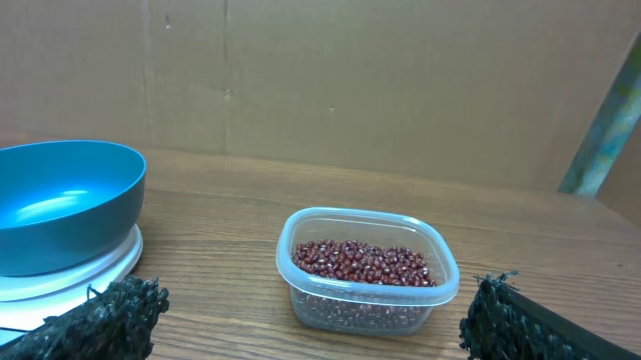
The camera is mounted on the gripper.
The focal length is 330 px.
The horizontal offset in the image from the tool tip to the scale seen at x=38, y=296 is 22.8 cm left.
Straight-line range from the fingertips to the bowl seen at x=72, y=180: 38.5 cm.
The scale seen at x=38, y=296 appears at a camera distance of 26.3 cm.
The up/down offset of the scale seen at x=38, y=296 from the tool axis, in the tool frame, is 12.6 cm down.
